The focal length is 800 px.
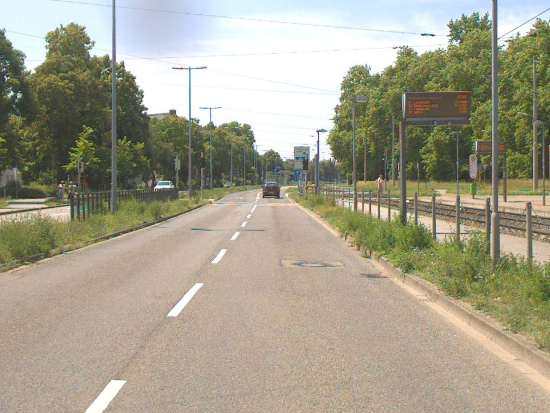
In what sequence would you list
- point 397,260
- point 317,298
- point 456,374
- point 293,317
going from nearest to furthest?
point 456,374
point 293,317
point 317,298
point 397,260

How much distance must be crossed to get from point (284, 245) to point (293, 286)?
8344mm

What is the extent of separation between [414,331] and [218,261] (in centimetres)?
791

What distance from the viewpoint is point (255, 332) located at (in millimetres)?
8345

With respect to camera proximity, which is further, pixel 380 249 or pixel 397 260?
pixel 380 249

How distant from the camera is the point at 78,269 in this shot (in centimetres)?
1431

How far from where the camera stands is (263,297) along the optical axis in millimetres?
10864

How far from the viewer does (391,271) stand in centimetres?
1402

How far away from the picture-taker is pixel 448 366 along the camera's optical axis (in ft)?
21.9

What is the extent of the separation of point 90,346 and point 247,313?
2547 mm

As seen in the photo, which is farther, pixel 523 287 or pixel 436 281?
pixel 436 281

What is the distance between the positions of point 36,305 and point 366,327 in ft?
13.8

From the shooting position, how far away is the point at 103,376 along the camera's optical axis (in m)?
6.34

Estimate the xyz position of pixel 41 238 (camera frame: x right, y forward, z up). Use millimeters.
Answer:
(-4617, 15966, -595)

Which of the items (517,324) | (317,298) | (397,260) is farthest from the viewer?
(397,260)

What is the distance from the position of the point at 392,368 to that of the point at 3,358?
3342mm

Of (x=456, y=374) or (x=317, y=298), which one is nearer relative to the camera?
(x=456, y=374)

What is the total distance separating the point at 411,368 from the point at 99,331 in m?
3.42

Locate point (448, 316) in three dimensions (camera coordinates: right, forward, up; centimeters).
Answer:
(204, 930, -123)

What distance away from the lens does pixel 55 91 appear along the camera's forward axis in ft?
253

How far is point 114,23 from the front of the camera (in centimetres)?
2707

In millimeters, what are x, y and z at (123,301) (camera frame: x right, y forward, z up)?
(-1968, 10481, -1174)

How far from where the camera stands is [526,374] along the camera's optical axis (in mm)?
6392
